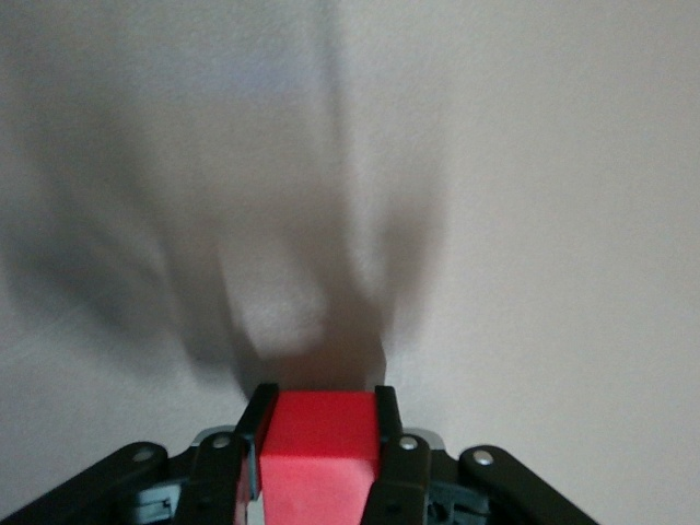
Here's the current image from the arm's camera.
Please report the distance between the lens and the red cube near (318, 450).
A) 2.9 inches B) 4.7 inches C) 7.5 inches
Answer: B
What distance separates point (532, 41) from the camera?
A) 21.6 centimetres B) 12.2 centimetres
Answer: B
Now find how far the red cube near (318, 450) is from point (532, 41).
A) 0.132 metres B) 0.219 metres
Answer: A
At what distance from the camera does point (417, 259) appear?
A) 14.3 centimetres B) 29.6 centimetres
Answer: A
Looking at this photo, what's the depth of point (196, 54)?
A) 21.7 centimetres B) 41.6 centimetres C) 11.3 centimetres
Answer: C
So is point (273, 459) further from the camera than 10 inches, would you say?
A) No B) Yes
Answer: A
